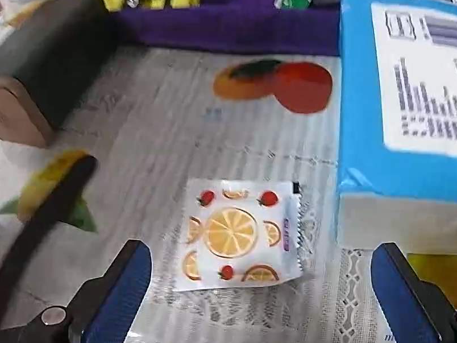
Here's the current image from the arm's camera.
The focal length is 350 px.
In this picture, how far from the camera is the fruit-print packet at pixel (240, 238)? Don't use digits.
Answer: Seventeen centimetres
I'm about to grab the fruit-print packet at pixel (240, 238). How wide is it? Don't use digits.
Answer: Six centimetres
